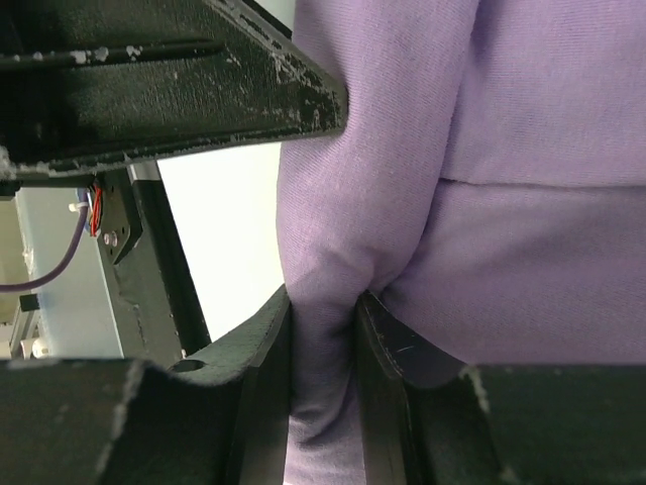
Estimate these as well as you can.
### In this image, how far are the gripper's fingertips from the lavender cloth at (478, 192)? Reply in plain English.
About 0.07 meters.

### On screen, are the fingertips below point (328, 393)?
No.

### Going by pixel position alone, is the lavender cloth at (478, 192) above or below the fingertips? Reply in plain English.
The lavender cloth at (478, 192) appears above the fingertips in the image.

